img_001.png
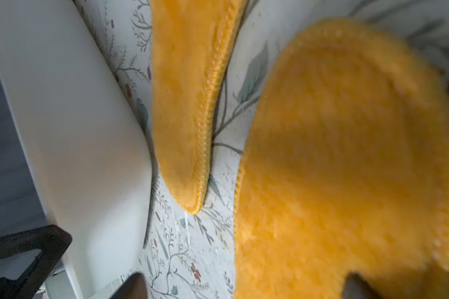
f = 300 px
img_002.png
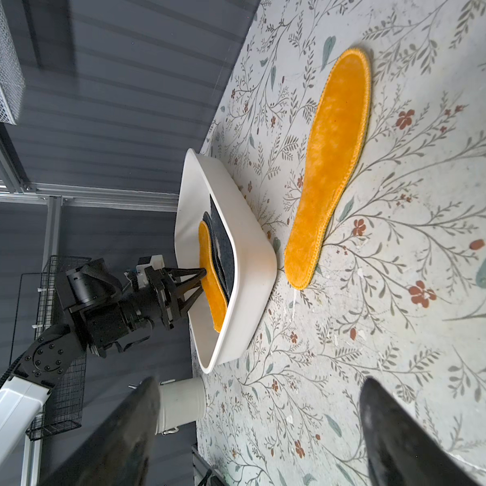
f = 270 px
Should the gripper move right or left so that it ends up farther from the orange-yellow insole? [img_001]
left

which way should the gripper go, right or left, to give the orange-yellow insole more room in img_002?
left

